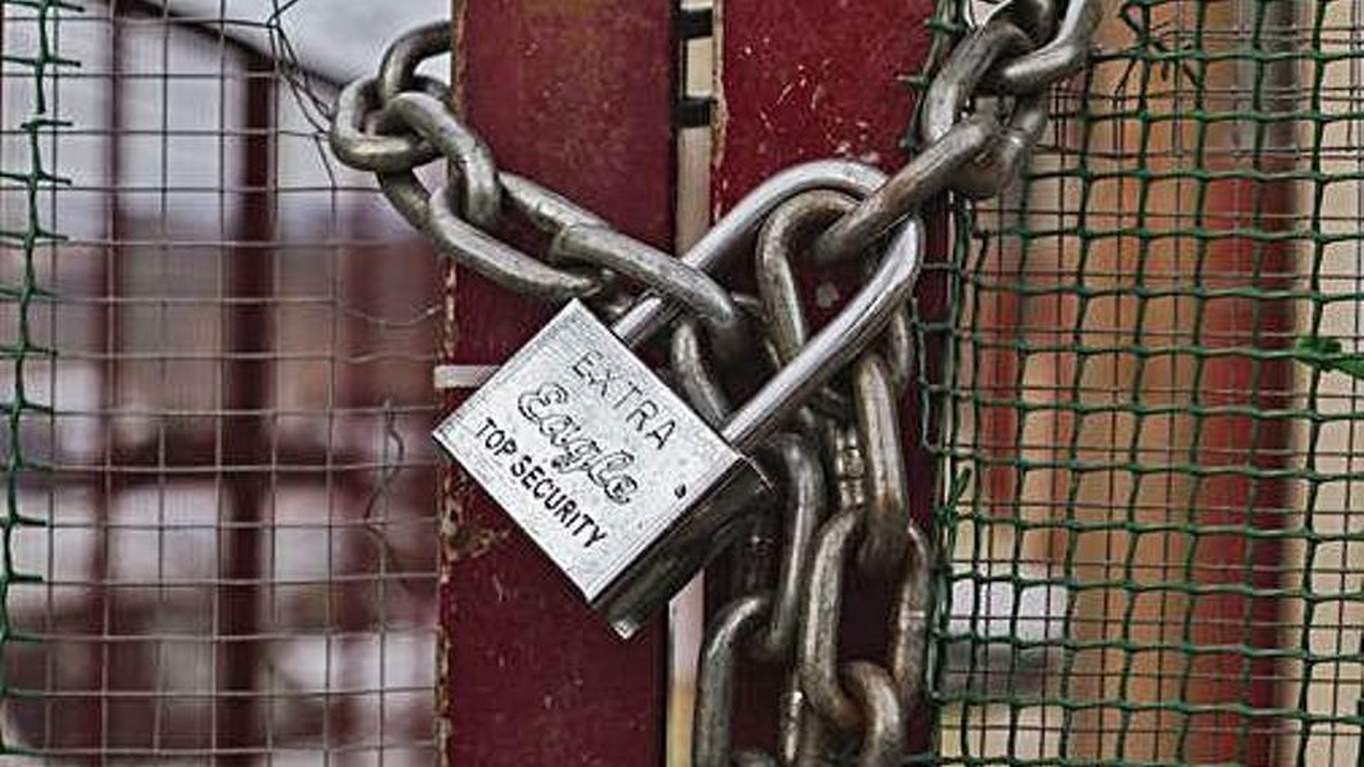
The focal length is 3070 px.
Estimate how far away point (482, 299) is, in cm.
71.5
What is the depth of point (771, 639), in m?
0.682
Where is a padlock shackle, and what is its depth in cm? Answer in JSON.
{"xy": [747, 228], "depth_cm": 69.0}
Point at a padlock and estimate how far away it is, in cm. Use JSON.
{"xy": [644, 436], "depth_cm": 67.0}
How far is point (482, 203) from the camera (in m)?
0.689
